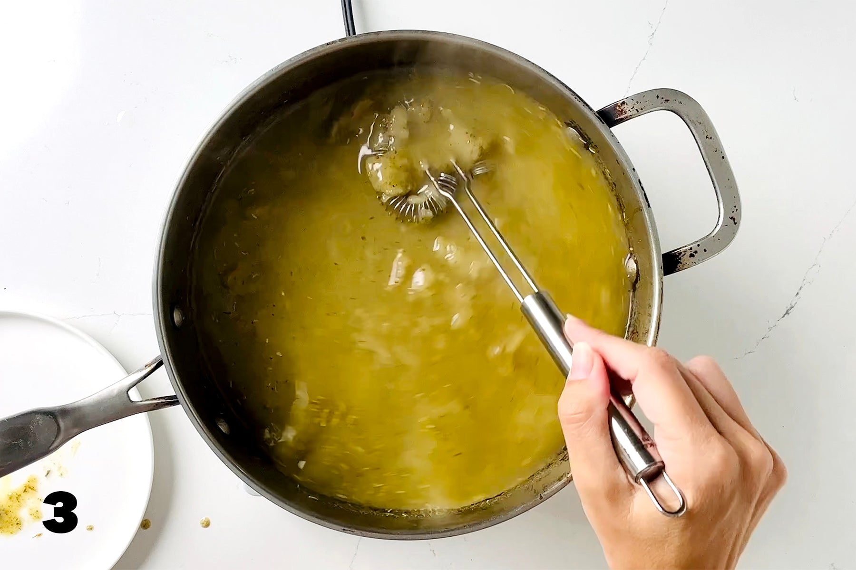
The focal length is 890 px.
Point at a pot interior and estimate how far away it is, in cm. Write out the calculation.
Pixel: (196, 203)
Edges: (237, 472), (500, 52)
Apparent span = √((500 - 237)² + (472 - 52)²) = 496 px
Real span ≈ 28.0 cm
Depth = focal length · real span / apparent span = 890 · 28.0 / 496 = 50.2 cm
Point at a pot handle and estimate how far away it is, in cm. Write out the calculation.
Pixel: (710, 162)
Edges: (657, 89), (721, 250)
Apparent span = √((721 - 657)² + (250 - 89)²) = 173 px
Real span ≈ 9.5 cm
Depth = focal length · real span / apparent span = 890 · 9.5 / 173 = 48.9 cm
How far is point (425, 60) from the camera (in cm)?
51.7
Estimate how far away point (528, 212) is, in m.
0.537
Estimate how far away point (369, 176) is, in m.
0.530
